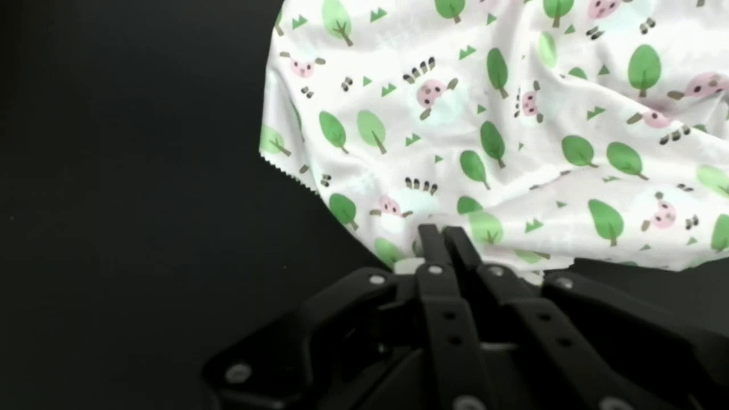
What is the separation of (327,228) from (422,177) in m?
0.062

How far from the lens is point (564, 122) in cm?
20.0

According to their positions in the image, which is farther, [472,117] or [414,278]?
[472,117]

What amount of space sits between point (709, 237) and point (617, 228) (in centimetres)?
3.9

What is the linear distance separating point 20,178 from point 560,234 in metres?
0.305

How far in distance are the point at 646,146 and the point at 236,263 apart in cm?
22.6

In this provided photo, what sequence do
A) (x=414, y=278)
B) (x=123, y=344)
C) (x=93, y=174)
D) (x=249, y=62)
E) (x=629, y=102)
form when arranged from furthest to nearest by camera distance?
(x=123, y=344) > (x=93, y=174) > (x=249, y=62) > (x=629, y=102) > (x=414, y=278)

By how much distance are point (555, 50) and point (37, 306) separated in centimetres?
35.0

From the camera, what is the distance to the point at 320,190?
0.688ft

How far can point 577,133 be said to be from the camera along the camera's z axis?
0.658 ft

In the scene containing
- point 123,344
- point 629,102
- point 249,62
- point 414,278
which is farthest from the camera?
point 123,344

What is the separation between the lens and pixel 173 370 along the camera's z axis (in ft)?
0.932

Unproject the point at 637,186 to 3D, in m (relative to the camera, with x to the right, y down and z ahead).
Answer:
(0.125, -0.010, 0.194)

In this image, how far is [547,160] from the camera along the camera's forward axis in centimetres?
20.8

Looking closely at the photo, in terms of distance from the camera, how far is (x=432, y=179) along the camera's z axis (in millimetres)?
218

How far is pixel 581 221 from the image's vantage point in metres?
0.191

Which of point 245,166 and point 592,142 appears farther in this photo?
point 245,166

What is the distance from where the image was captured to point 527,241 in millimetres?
193

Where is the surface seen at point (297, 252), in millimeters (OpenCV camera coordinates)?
(-41, 27, 245)

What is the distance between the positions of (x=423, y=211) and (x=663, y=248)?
0.110m

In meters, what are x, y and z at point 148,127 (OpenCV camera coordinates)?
(-0.121, -0.044, 0.232)

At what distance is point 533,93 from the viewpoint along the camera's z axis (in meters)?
0.199

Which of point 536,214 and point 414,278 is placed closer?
point 414,278
